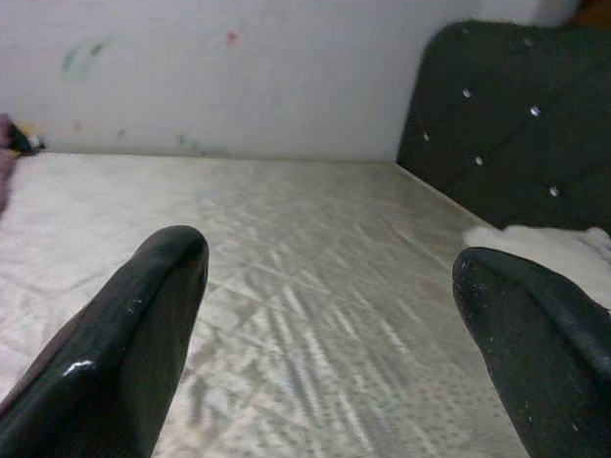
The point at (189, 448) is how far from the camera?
447 mm
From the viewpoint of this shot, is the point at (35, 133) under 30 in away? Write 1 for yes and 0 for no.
0
